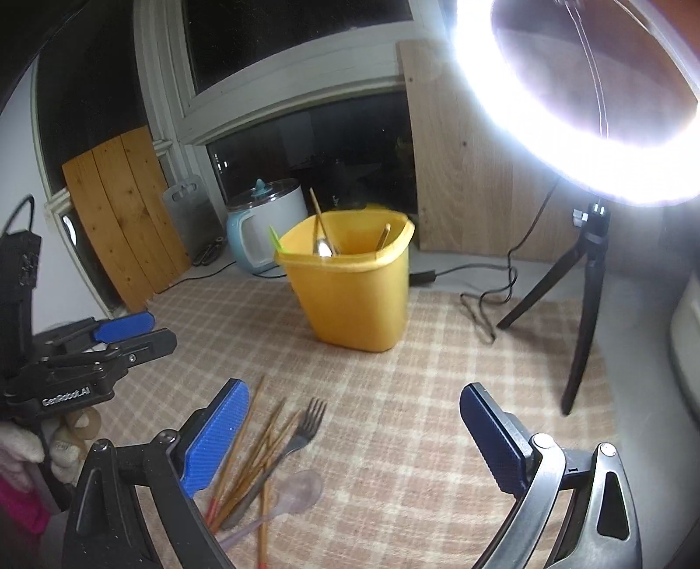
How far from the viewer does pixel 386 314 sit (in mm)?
287

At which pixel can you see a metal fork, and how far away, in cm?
(306, 427), 26.1 cm

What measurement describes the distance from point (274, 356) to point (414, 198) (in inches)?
17.51

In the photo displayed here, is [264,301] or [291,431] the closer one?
[291,431]

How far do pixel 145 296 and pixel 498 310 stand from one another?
2.503 ft

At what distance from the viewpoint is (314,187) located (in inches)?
24.78

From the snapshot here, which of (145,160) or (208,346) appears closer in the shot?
(208,346)

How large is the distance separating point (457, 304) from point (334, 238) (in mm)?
197

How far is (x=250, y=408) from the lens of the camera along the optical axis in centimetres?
28.9

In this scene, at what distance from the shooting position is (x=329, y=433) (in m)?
0.255

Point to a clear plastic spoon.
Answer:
[300,490]

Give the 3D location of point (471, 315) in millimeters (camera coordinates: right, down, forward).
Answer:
(164, 16, 347)

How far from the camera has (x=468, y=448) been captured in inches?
8.39

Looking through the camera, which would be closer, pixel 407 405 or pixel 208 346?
pixel 407 405

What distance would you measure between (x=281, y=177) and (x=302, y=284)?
0.485 m

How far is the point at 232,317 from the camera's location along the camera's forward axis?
43.9cm

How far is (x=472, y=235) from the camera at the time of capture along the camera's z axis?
0.446 metres

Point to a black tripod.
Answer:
(586, 280)

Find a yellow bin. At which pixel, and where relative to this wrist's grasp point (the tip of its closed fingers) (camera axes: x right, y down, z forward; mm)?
(355, 293), offset (1, -46, 136)

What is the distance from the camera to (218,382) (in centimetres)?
32.9

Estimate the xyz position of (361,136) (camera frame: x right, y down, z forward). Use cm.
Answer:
(1.9, -36.3, 50.5)
